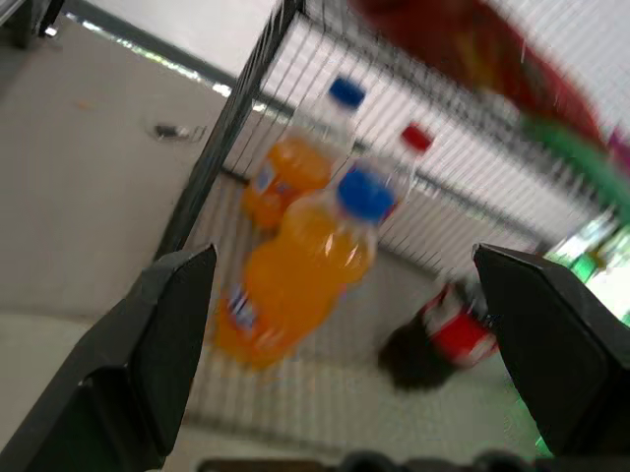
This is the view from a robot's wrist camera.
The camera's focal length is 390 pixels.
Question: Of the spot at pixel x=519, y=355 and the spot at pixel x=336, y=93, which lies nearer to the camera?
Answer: It's the spot at pixel x=519, y=355.

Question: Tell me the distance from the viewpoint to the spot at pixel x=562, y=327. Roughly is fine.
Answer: Its depth is about 7 centimetres.

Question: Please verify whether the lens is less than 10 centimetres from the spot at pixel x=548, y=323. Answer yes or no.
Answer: Yes.

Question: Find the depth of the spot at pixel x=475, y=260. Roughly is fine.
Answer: It's about 11 centimetres away.

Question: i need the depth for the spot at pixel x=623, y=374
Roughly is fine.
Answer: 6 centimetres or so.

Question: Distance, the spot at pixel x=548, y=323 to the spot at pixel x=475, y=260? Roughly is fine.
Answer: Best guess: 4 centimetres.

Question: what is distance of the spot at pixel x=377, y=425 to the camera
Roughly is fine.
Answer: That's 32 centimetres.

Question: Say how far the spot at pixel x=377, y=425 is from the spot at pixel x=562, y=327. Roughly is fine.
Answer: Approximately 29 centimetres.

